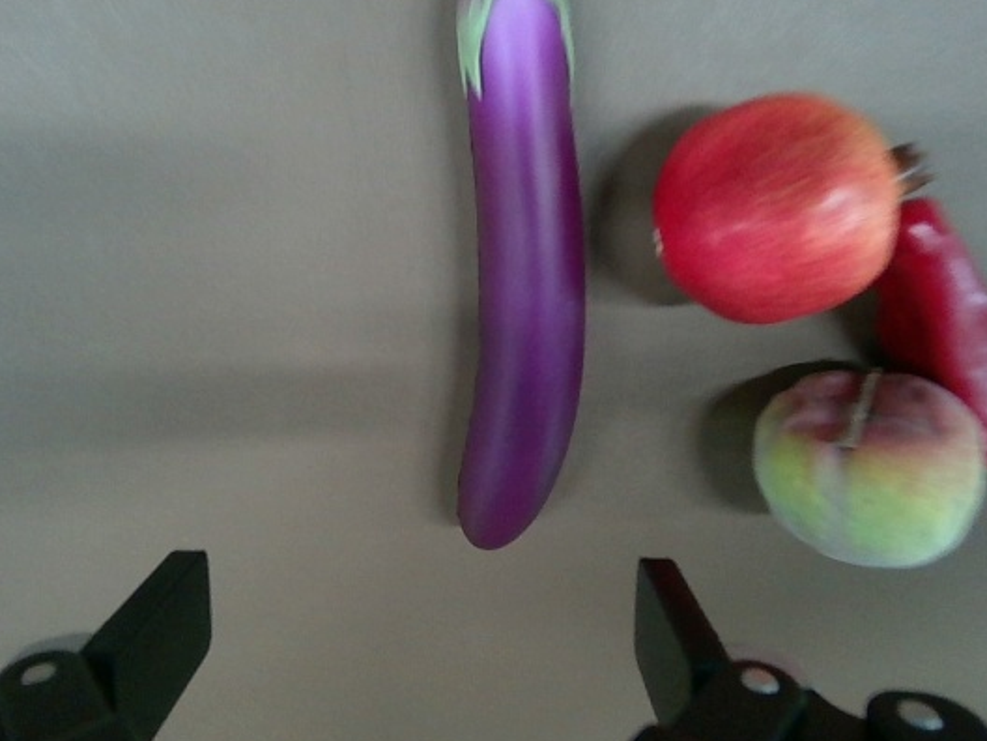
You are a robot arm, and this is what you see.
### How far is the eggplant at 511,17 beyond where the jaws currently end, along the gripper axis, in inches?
Around 3.2 inches forward.

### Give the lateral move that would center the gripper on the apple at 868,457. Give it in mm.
I'd say 158 millimetres to the right.

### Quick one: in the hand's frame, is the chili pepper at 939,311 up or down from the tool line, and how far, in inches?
Move the gripper 2.3 inches up.

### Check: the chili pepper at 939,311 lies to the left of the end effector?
No.

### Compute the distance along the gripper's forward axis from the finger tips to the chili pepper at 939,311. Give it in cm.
10.9 centimetres in the pointing direction.

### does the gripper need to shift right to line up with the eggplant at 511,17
Yes.

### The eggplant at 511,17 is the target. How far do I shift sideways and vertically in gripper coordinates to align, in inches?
You'd move 0.9 inches to the right and 6.0 inches up.

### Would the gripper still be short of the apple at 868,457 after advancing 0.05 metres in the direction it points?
Yes.

